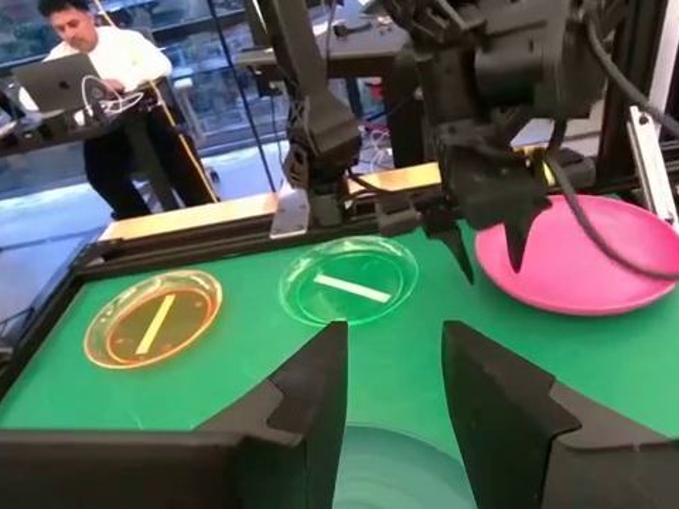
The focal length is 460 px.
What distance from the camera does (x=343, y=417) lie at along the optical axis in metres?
0.093

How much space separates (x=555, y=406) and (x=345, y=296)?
1.425ft

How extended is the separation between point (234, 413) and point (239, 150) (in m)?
3.290

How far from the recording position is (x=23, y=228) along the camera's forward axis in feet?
9.812

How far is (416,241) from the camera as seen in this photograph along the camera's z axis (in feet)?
1.811

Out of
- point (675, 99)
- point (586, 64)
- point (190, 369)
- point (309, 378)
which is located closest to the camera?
point (309, 378)

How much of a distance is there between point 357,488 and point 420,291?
21.6 cm

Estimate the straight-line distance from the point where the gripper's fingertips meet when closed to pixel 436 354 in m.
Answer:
0.315

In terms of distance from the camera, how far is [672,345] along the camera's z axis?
1.188 ft

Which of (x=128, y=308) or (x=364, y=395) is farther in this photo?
(x=128, y=308)

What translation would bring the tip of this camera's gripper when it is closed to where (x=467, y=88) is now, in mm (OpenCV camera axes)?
(82, -143, 227)

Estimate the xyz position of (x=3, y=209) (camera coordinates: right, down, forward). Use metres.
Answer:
(-2.429, -0.322, 3.346)

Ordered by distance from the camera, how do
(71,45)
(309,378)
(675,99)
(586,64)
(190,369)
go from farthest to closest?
(71,45) > (675,99) > (190,369) > (586,64) > (309,378)

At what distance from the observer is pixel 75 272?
0.638m

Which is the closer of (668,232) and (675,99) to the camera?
(668,232)

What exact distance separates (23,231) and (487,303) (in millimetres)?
3337

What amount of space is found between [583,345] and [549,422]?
37.0 centimetres

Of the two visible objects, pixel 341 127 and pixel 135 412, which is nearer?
pixel 135 412

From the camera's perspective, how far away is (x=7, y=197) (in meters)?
3.360

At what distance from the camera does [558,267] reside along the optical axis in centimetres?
45.9

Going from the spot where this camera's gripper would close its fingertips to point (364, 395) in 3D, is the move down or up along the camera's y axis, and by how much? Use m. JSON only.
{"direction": "down", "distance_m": 0.100}

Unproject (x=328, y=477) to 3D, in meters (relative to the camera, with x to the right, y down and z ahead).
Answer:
(-0.002, 0.038, 0.078)

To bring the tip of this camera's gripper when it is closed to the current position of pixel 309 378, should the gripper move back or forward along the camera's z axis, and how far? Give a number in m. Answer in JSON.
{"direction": "back", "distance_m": 0.035}

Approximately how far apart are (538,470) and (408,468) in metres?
0.267

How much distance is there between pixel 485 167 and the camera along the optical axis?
1.133 feet

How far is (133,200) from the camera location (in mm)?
2335

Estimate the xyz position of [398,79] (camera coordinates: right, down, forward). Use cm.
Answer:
(10.9, -32.3, 84.7)
